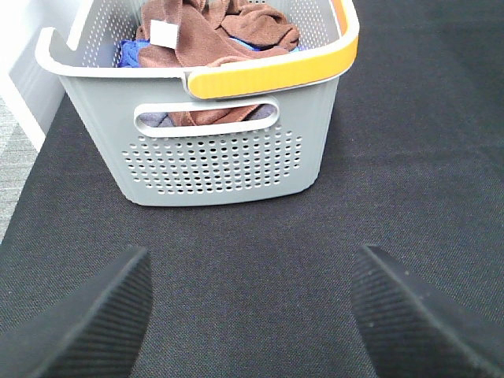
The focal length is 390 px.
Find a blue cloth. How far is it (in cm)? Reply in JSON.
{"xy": [130, 47], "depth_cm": 50.7}
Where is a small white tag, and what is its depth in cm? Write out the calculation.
Position in the image: (163, 31)
Opposite edges: (150, 31), (177, 37)
Size in the image = √((177 − 150)² + (37 − 31)²) = 28 px
Actual size ≈ 3.3 cm
Distance = focal length × actual size ÷ size in the image = 390 × 3.3 ÷ 28 = 46.0 cm
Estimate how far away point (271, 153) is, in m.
0.377
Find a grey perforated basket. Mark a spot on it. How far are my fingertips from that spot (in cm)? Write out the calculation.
Where the fingertips would meet: pixel (250, 273), depth ≈ 12.1 cm
Grey perforated basket: pixel (240, 161), depth ≈ 38.0 cm
Ahead = object depth − fingertip depth = 38.0 − 12.1 = 25.9 cm
Right of the fingertips ≈ -1.0 cm
Down from the fingertips ≈ -4.1 cm
Straight-line distance = √(ahead² + right² + down²) = √(25.9² + (-1.0)² + (-4.1)²) = 26.2 cm
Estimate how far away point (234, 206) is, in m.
0.440
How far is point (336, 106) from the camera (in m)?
0.547
